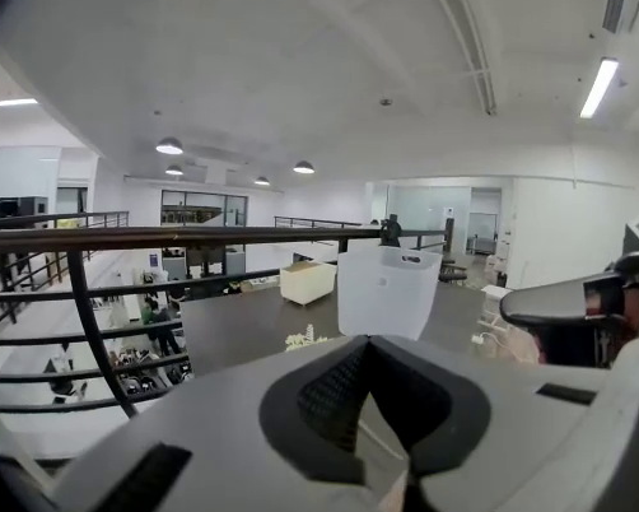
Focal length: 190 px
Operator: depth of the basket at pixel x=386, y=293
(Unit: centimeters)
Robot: 43.3 cm
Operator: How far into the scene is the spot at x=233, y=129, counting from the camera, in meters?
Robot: 3.943 m
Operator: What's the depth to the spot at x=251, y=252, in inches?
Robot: 314.5 in
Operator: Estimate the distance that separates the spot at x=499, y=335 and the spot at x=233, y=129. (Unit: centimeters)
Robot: 607.5 cm
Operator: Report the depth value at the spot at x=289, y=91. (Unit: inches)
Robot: 109.4 in
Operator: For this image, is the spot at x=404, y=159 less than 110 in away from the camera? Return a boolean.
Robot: false
